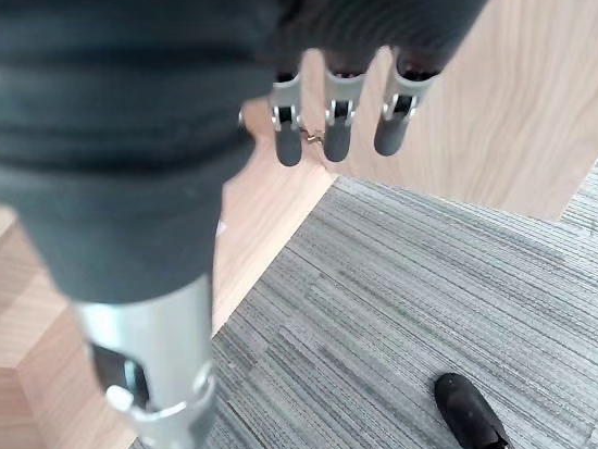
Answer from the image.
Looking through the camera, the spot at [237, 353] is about 60 cm away.
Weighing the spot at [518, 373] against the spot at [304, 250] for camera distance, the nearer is the spot at [518, 373].
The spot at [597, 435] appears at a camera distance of 44 cm.
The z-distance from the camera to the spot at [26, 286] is 49 cm.
